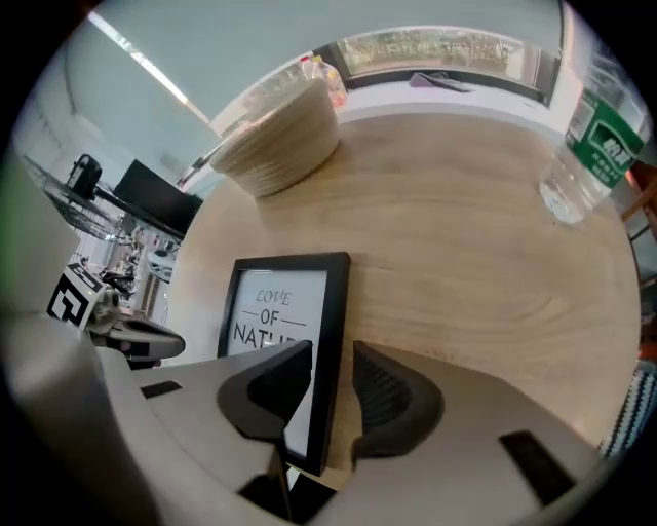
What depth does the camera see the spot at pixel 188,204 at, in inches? Somewhere near 61.1 inches.
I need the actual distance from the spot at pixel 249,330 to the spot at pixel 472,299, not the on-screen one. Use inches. Roughly 7.6 inches in a straight line.
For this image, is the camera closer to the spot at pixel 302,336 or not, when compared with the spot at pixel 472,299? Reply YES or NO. NO.
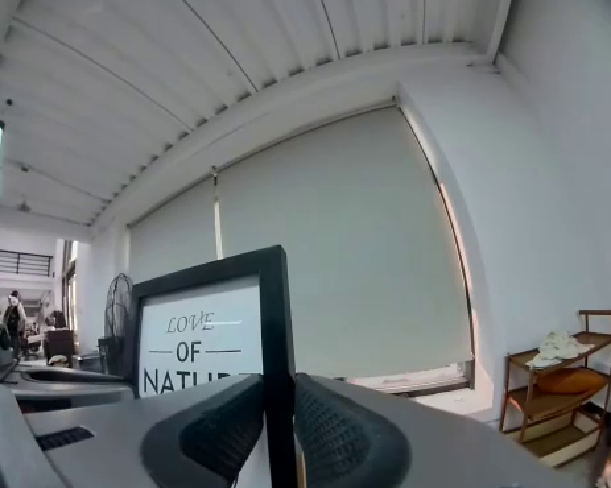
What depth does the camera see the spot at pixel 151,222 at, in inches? Somewhere near 96.0 inches.
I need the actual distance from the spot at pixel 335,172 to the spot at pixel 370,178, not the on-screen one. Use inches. Roughly 11.8 inches in a straight line.
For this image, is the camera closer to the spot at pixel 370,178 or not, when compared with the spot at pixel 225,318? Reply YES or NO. NO.
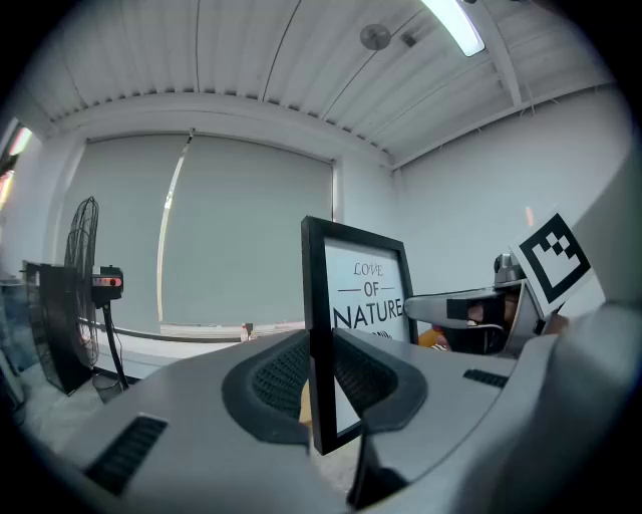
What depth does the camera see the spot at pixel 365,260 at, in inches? Somewhere near 6.0 inches.
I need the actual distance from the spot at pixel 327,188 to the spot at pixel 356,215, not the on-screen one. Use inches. Roughly 23.6 inches in a straight line.
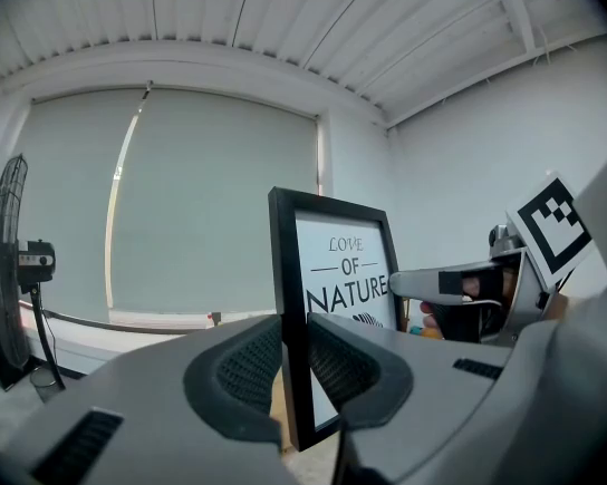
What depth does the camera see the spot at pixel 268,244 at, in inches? Somewhere near 64.3 inches.
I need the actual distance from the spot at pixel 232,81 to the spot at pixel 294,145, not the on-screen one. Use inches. Roughly 39.3 inches in a straight line.
